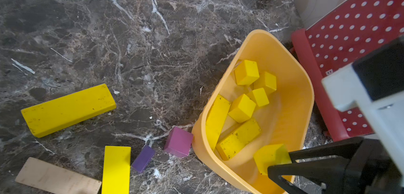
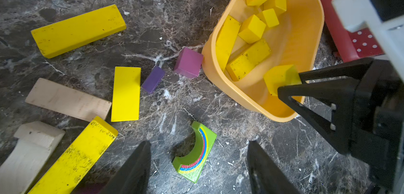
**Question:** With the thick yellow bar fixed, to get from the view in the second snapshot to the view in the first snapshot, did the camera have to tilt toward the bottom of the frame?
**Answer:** No

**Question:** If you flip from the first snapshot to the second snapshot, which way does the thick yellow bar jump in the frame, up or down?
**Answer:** Up

